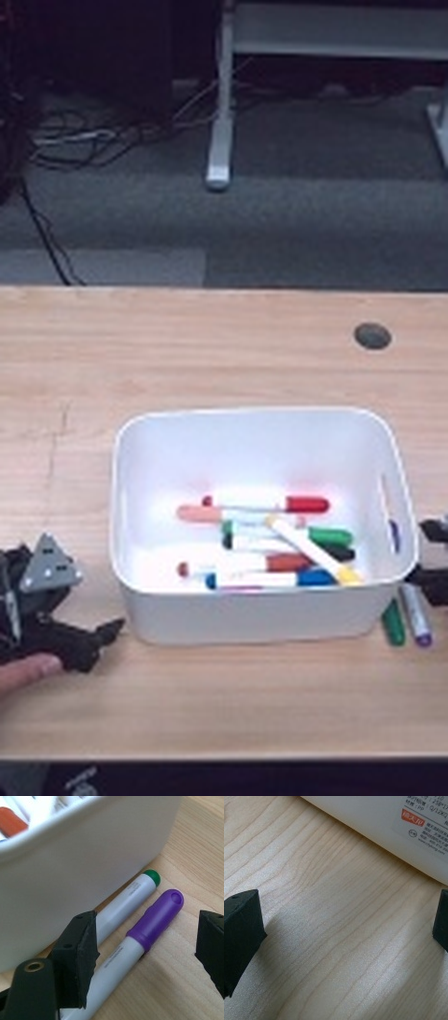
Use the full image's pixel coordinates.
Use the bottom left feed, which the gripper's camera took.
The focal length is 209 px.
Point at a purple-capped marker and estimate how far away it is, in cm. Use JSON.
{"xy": [152, 922], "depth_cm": 12.7}
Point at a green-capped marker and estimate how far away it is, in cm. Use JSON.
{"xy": [137, 892], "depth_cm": 13.6}
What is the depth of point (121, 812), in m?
0.081
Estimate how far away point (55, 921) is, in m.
0.103
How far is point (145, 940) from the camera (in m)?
0.123
